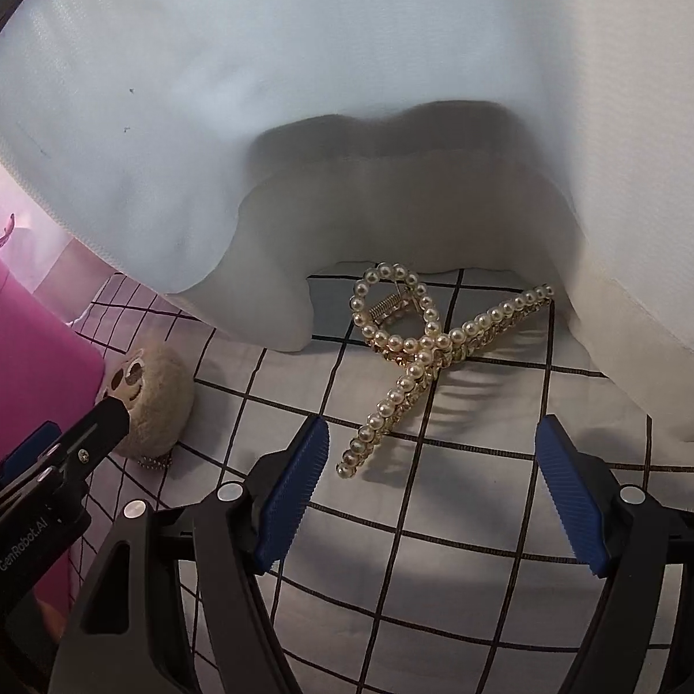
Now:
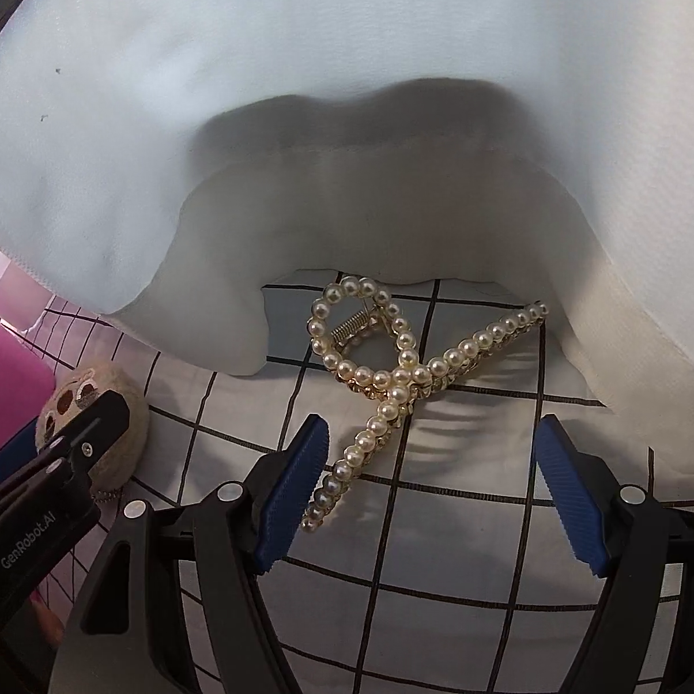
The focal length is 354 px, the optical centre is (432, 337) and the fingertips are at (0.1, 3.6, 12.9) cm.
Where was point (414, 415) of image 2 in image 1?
[439, 382]
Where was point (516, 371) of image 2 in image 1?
[528, 345]
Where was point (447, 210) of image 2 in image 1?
[465, 209]
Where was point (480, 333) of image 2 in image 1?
[493, 308]
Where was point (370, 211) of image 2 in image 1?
[402, 210]
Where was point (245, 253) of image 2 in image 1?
[294, 247]
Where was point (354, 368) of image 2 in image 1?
[387, 336]
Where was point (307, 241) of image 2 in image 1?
[347, 237]
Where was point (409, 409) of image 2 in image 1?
[434, 375]
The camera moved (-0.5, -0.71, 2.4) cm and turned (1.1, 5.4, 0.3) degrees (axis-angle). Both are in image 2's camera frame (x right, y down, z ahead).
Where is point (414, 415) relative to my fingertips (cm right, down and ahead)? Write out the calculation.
Match in image 1: (439, 382)
Lens distortion: small
With the camera's turn undone = (439, 382) rotated by (-1.1, -5.4, -0.3) degrees = (406, 389)
Disparity in y = 389 - 415 = -26 px
Pixels from centre = 389 - 337 = 52 px
Depth = (focal length · move down - pixels from centre · move ahead) / disparity = (354 · (-0.71) - 52 · 2.4) / (-26) = (-251.34 - 124.8) / (-26) = -376.14 / (-26) = 14.5 cm
Right of the camera = (x - centre x) · depth / focal length = (414 - 432) · 14.5 / 354 = -0.7 cm
Down from the camera = (y - centre y) · depth / focal length = (415 - 337) · 14.5 / 354 = 3.2 cm
Offset = (right, down, depth) - fingertips = (-0.7, 3.2, 14.5) - (0.1, 3.6, 12.9) = (-0.8, -0.4, 1.6) cm
Would the fingertips close on that exact spot? no
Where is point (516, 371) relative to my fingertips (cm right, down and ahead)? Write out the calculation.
Match in image 1: (528, 345)
Lens distortion: small
With the camera's turn undone = (528, 345) rotated by (-1.1, -5.4, -0.3) degrees = (493, 351)
Disparity in x = 493 - 516 = -23 px
Pixels from centre = 493 - 432 = 61 px
Depth = (focal length · move right - pixels from centre · move ahead) / disparity = (354 · (-0.5) - 61 · 2.4) / (-23) = (-177 - 146.4) / (-23) = -323.4 / (-23) = 14.1 cm
Right of the camera = (x - centre x) · depth / focal length = (516 - 432) · 14.1 / 354 = 3.3 cm
Down from the camera = (y - centre y) · depth / focal length = (371 - 337) · 14.1 / 354 = 1.4 cm
Offset = (right, down, depth) - fingertips = (3.3, 1.4, 14.1) - (0.1, 3.6, 12.9) = (3.2, -2.2, 1.2) cm
Would the fingertips close on that exact spot? no
